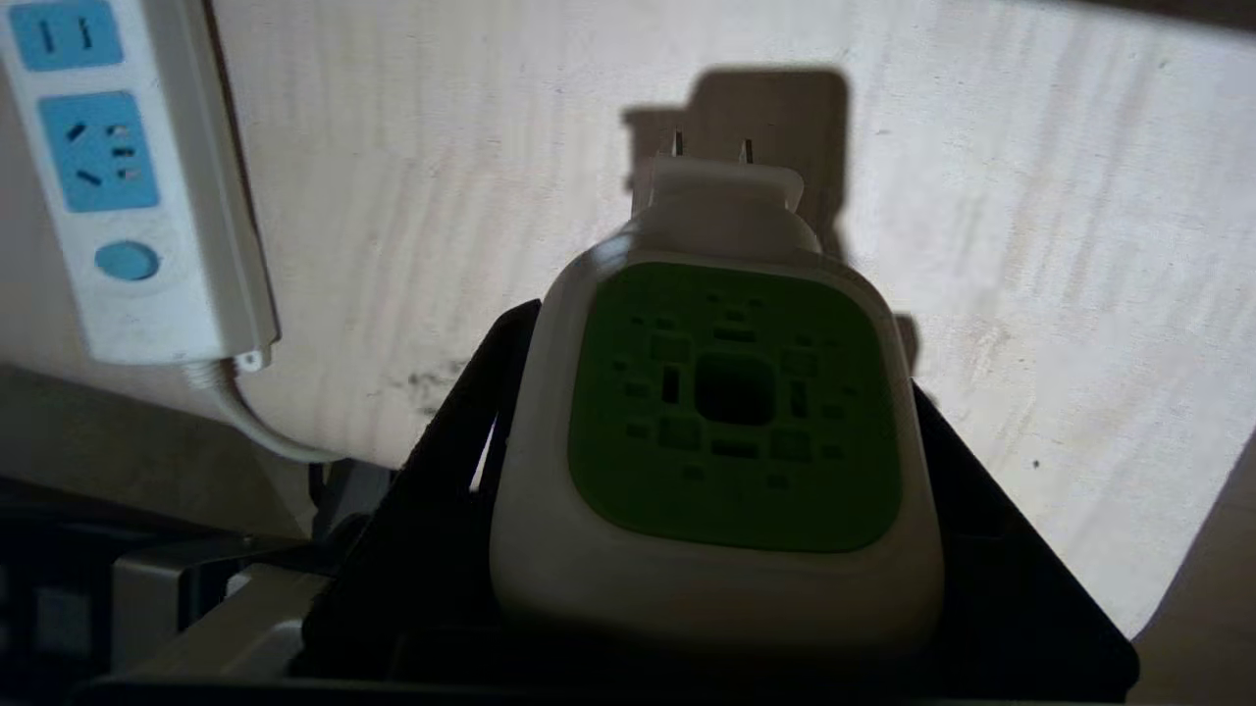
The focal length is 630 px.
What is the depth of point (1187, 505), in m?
0.20
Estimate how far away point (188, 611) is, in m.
0.47
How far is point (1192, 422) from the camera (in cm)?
19.6
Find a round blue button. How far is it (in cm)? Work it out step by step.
Pixel: (127, 260)
Endpoints: (95, 260), (158, 260)
Size in pixels = 158 − 95 = 63 px
Physical size ≈ 2.2 cm
Depth = focal length × physical size ÷ size in pixels = 630 × 2.2 ÷ 63 = 22.0 cm
